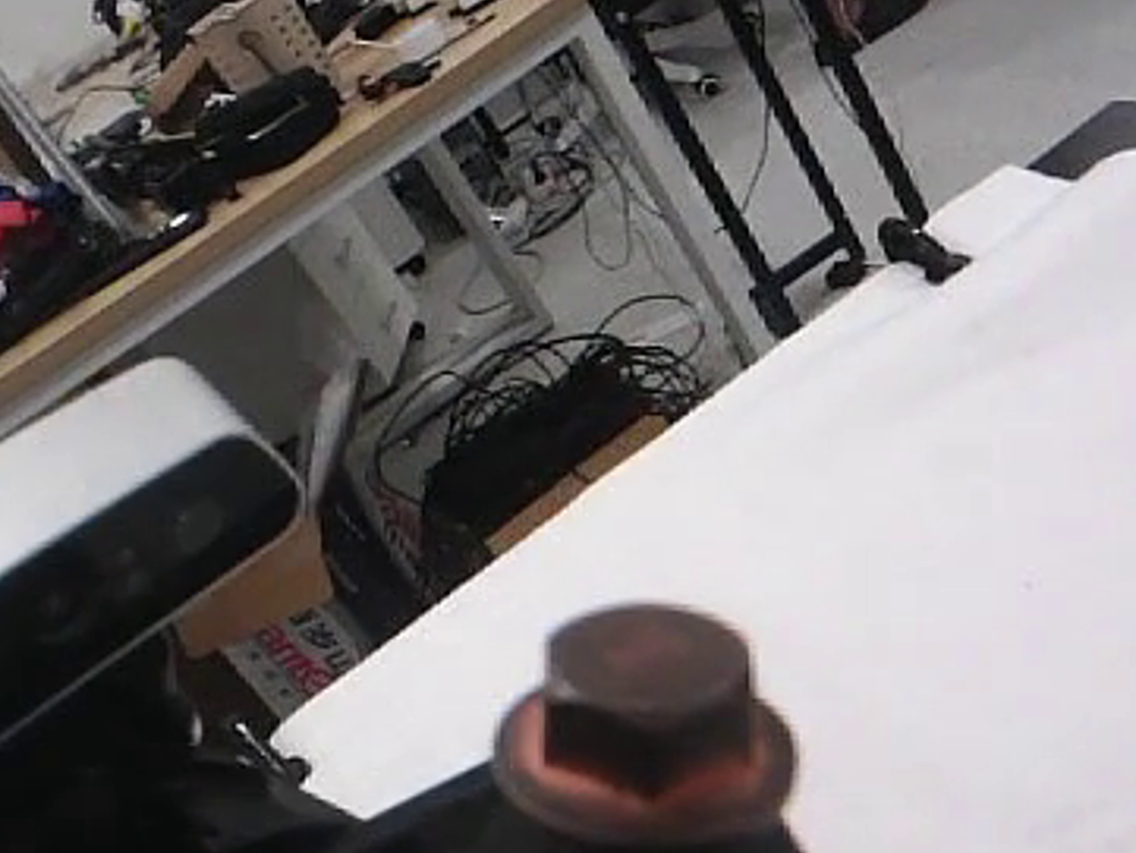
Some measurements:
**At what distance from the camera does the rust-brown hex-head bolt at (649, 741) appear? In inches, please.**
I'd say 3.9 in.

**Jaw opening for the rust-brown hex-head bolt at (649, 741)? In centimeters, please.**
The rust-brown hex-head bolt at (649, 741): about 1.9 cm.

